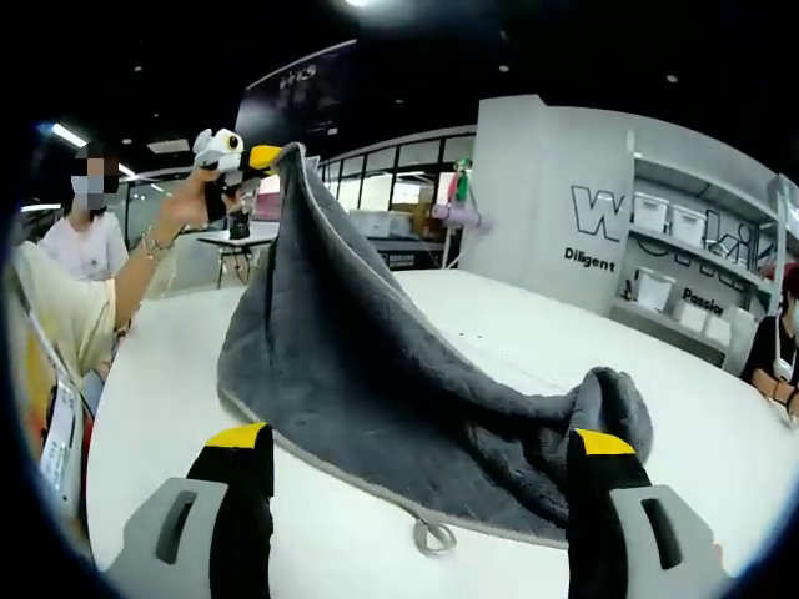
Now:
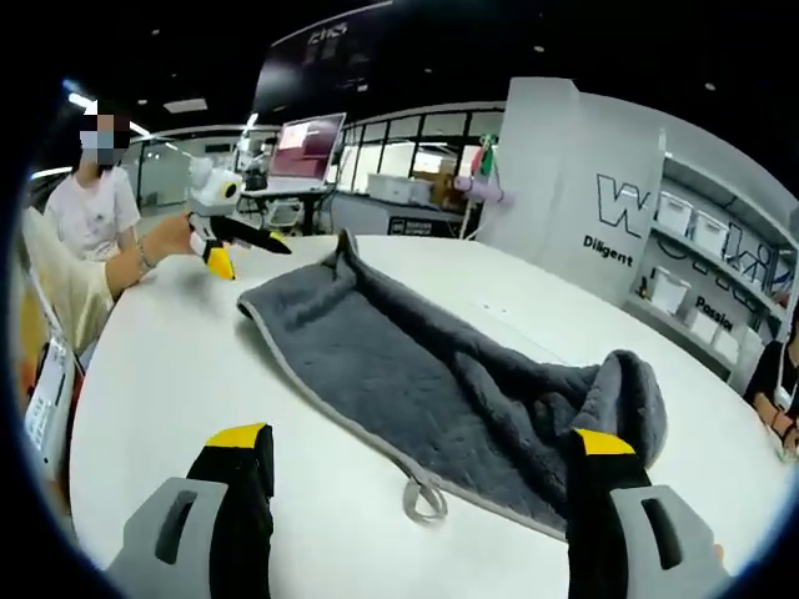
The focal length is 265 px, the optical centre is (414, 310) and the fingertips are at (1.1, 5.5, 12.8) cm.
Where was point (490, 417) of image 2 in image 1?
[481, 454]
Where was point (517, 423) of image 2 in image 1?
[507, 457]
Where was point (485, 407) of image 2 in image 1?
[475, 445]
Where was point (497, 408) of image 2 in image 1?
[487, 444]
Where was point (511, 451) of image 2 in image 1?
[505, 482]
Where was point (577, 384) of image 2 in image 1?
[560, 409]
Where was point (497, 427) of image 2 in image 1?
[489, 463]
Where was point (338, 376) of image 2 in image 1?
[331, 433]
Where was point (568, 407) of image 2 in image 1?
[553, 432]
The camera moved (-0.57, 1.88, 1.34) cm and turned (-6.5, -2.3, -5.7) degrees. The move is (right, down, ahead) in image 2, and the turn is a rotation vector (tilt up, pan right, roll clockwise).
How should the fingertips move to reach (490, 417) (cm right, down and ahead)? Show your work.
Same point in image 1: (481, 454)
Lens distortion: too large to triangulate
Estimated depth ≈ 19.9 cm
Right of the camera ≈ 6.2 cm
Down from the camera ≈ 8.8 cm
From the fingertips = (right, down, depth) - fingertips = (6.2, 8.8, 19.9) - (1.1, 5.5, 12.8) = (5.1, 3.3, 7.1) cm
Between the fingers? no
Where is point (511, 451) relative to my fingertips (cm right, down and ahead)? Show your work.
Same point in image 1: (505, 482)
Lens distortion: noticeable, but triangulation still works here
Corrected for the turn = (505, 482) rotated by (6.5, 2.3, 5.7) degrees = (495, 452)
Shift in x = 495 - 511 = -16 px
Pixels from centre = 495 - 414 = 81 px
Depth = (focal length × move right - pixels from centre × move ahead) / shift = (265 × (-0.57) - 81 × 1.34) / (-16) = (-151.05 - 108.54) / (-16) = -259.59 / (-16) = 16.2 cm
Right of the camera ≈ 7.0 cm
Down from the camera ≈ 10.1 cm
From the fingertips = (right, down, depth) - fingertips = (7.0, 10.1, 16.2) - (1.1, 5.5, 12.8) = (5.9, 4.6, 3.4) cm
Between the fingers? no
